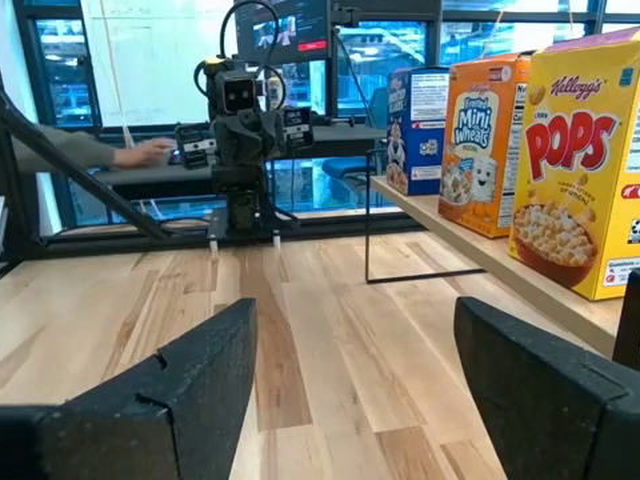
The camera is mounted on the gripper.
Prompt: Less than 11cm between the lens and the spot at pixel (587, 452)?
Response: yes

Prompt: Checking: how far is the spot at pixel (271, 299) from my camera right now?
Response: About 55.8cm from the camera.

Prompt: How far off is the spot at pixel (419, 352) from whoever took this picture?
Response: Depth: 43.7cm.

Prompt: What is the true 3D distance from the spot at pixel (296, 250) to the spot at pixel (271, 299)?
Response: Around 18.3cm.

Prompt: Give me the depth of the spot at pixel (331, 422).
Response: I'd say 34.8cm.

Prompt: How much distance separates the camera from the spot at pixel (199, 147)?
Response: Depth: 57.1cm.

